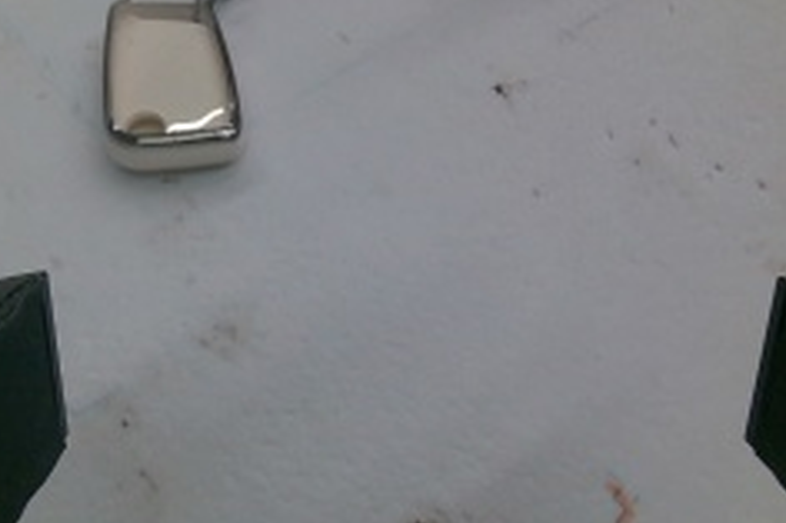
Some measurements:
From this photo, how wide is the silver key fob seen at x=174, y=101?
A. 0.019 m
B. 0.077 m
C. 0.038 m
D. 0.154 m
C. 0.038 m

